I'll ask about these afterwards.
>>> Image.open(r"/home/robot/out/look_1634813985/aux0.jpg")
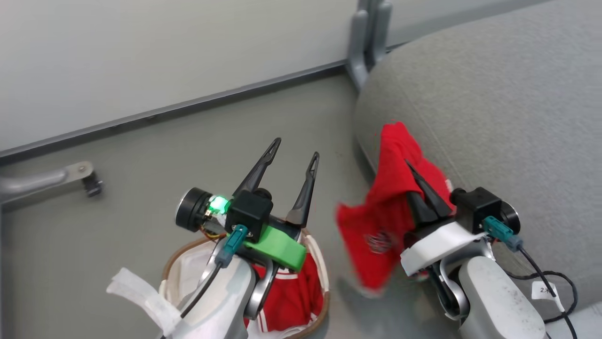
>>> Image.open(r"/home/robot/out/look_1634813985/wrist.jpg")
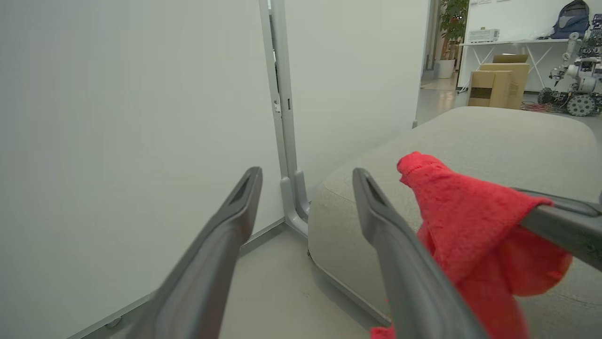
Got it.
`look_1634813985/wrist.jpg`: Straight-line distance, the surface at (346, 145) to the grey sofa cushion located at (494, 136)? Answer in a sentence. The distance is about 51.1 centimeters.
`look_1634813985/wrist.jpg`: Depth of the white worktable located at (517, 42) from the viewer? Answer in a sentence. It's 289.0 centimeters away.
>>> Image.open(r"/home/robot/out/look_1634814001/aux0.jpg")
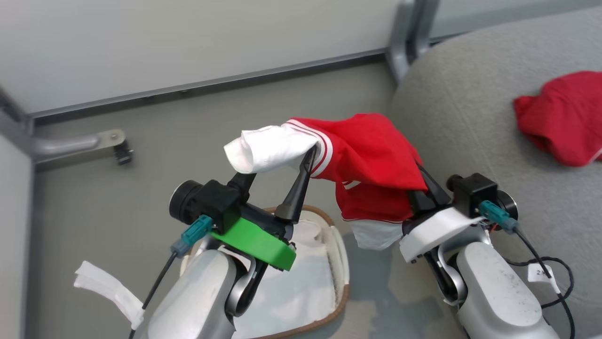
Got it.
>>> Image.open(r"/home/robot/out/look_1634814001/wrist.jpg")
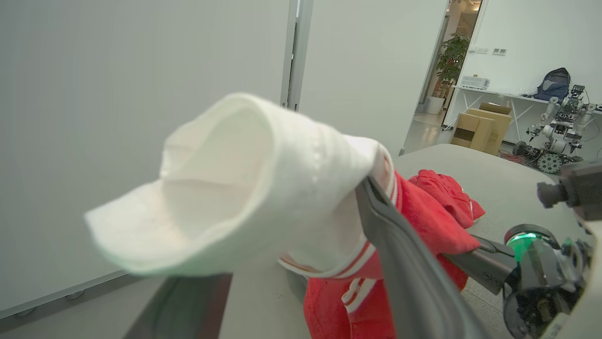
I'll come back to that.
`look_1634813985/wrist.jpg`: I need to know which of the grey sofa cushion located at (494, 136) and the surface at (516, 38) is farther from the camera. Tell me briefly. The surface at (516, 38), I'd say.
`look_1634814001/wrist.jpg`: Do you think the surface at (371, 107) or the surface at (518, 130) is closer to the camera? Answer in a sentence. The surface at (371, 107) is in front.
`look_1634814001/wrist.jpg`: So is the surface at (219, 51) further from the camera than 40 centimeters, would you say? Yes
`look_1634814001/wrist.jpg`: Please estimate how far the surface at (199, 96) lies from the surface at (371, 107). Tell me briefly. About 78.2 centimeters.
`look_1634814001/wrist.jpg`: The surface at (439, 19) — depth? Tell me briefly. 120.0 centimeters from the camera.
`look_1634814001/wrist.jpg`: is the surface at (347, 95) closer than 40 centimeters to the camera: No
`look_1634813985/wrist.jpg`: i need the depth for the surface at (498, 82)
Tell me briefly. Estimated at 212.2 centimeters.
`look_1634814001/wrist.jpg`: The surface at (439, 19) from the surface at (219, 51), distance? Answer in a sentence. It's about 124.7 centimeters.
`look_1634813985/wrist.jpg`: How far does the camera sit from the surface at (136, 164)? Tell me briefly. Looks like 50.3 centimeters.
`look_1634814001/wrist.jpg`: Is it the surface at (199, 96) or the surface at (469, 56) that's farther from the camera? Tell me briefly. The surface at (469, 56), I'd say.
